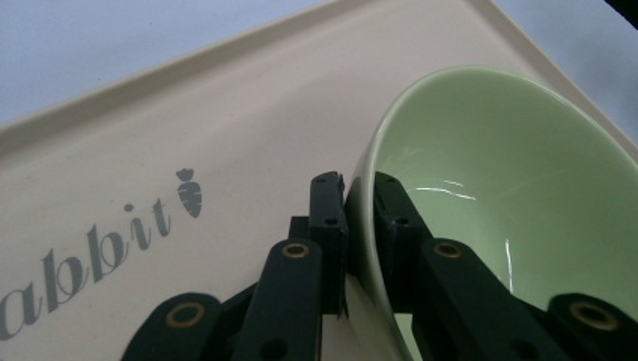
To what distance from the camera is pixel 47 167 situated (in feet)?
0.370

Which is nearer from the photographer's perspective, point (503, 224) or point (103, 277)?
point (103, 277)

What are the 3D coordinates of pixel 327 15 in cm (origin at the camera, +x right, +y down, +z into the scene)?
(0.4, -9.3, 18.3)

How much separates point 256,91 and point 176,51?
0.133ft

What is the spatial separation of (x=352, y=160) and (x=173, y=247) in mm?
87

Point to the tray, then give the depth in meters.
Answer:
(224,113), 0.144 meters

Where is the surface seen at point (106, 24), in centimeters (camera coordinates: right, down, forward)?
(-9.5, -7.0, 14.4)

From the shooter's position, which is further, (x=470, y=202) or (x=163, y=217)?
(x=470, y=202)

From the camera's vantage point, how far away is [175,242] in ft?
0.387

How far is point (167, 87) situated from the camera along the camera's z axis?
5.35 inches

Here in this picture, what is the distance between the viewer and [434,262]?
64 mm

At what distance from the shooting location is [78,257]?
0.349 ft

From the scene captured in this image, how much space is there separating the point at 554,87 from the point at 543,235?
16.4 cm

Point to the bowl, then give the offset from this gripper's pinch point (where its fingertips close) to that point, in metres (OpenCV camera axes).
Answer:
[512, 181], offset (0.071, -0.007, 0.022)

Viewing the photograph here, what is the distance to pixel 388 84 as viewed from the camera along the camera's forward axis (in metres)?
0.186

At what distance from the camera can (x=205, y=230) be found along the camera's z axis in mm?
123

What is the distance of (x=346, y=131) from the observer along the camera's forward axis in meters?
0.163

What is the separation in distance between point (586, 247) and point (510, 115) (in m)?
0.054

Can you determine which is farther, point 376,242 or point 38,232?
point 38,232
